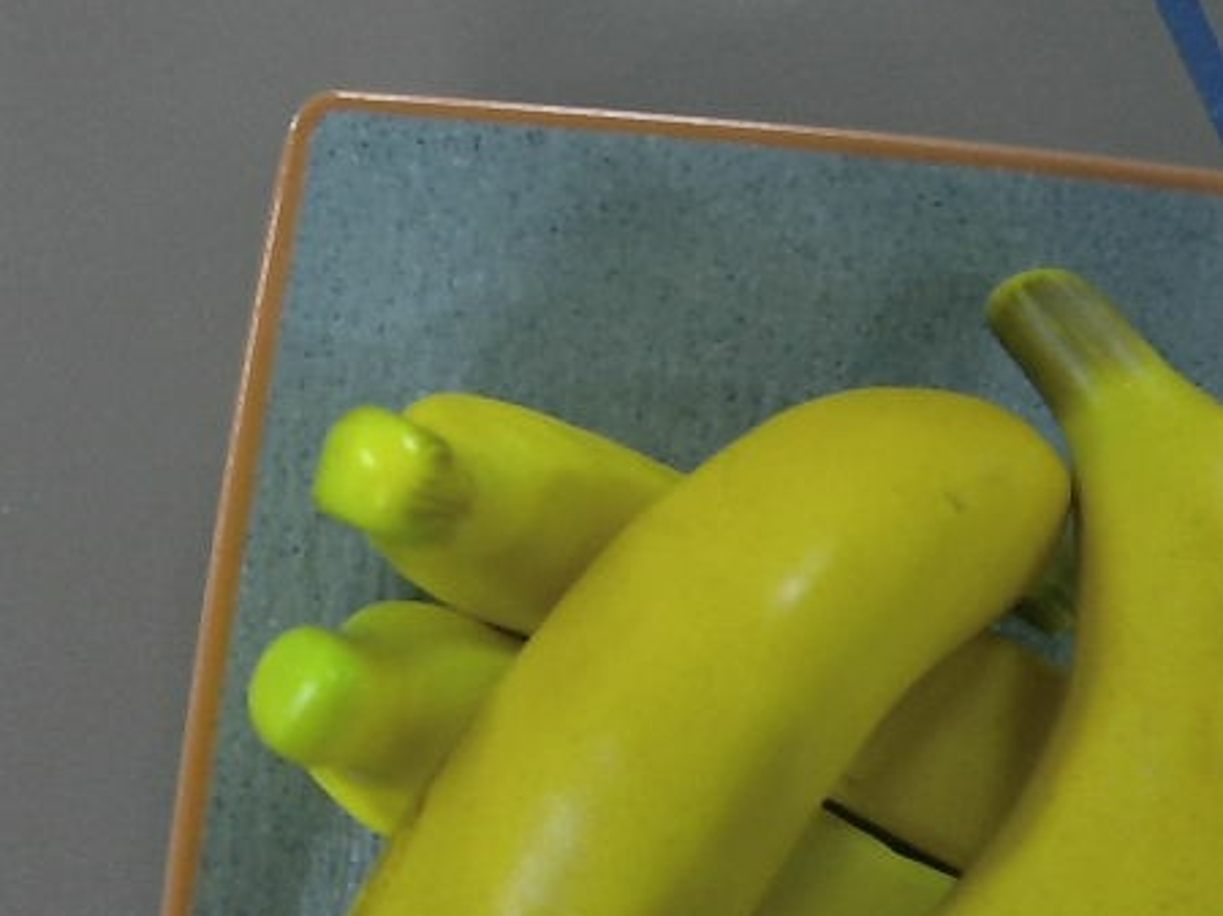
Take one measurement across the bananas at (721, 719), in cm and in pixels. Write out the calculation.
True size ≈ 3.6 cm
Edges: (567, 595), (823, 801)
Size in the image = √((823 − 567)² + (801 − 595)²) = 329 px
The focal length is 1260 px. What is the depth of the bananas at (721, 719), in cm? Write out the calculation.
Distance from the camera = focal length × true size ÷ size in the image = 1260 × 3.6 ÷ 329 = 13.8 cm
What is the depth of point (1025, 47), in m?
0.292
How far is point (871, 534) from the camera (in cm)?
14.5
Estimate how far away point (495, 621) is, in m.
0.174
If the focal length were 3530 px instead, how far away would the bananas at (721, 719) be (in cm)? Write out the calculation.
Distance from the camera = focal length × true size ÷ size in the image = 3530 × 3.6 ÷ 329 = 38.6 cm
